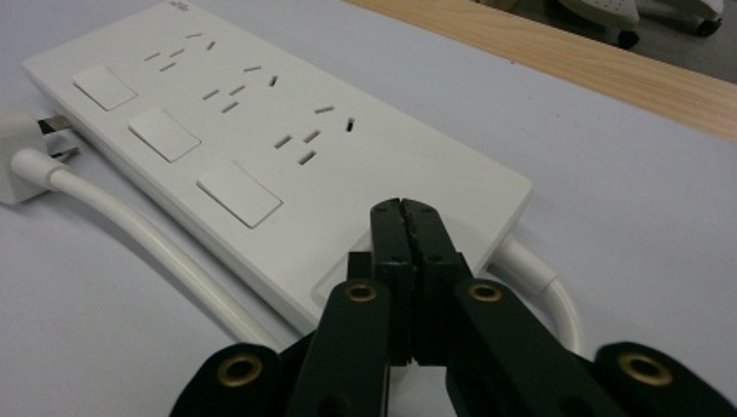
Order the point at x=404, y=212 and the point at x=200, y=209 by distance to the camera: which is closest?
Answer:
the point at x=404, y=212
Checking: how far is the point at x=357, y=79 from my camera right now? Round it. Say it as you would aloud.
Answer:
eight inches
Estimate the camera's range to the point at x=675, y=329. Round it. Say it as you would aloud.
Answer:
five inches
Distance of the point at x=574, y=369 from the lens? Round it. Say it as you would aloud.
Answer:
two inches
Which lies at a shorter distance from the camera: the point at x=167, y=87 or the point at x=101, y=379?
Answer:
the point at x=101, y=379
